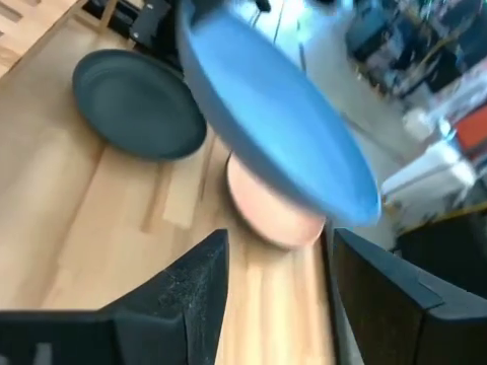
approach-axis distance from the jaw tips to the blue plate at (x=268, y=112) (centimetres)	18.6
